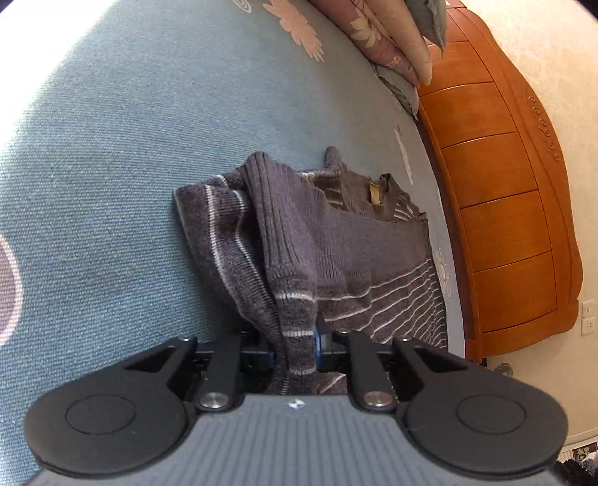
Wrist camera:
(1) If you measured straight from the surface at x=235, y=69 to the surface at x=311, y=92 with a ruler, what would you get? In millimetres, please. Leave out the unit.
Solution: 110
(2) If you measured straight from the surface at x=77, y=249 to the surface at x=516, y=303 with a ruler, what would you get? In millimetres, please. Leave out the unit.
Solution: 1227
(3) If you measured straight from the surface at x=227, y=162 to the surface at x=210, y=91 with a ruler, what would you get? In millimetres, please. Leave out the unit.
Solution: 48
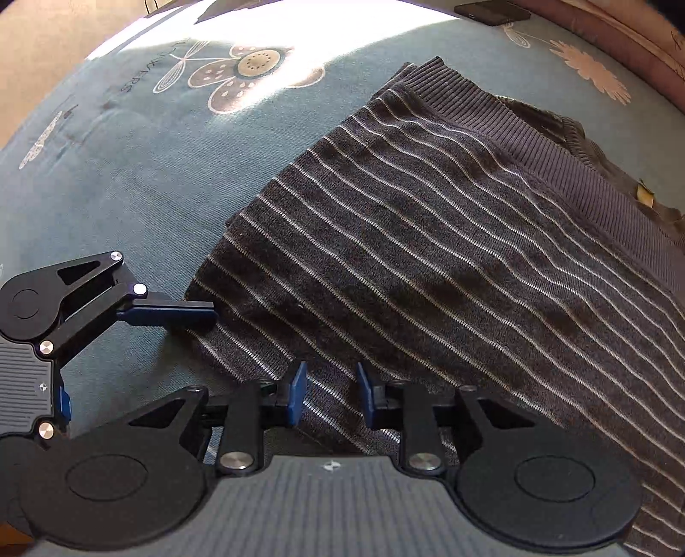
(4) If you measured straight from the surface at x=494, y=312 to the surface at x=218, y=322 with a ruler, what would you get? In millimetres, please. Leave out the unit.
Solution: 152
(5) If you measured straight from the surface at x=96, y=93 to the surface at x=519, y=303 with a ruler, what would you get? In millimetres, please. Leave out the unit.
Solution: 641
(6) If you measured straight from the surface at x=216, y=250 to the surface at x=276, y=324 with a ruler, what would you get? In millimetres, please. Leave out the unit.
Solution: 54
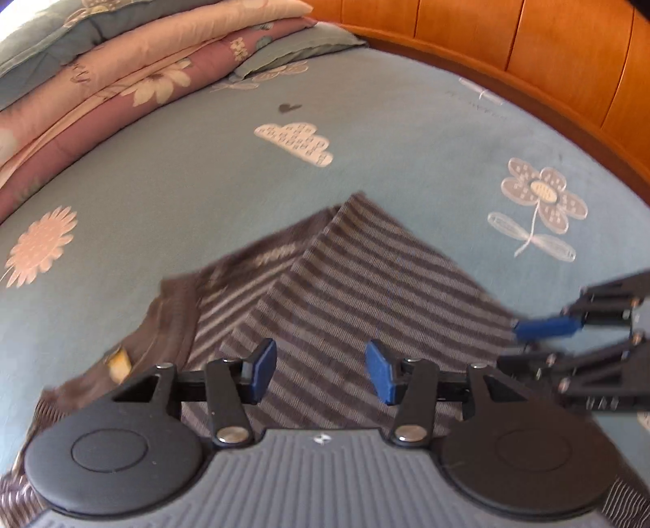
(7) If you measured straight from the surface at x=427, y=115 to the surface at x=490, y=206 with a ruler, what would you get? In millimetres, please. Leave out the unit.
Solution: 219
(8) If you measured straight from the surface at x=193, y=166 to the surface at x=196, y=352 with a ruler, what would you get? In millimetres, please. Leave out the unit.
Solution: 245
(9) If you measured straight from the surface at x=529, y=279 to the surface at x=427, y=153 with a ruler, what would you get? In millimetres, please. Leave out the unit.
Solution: 206
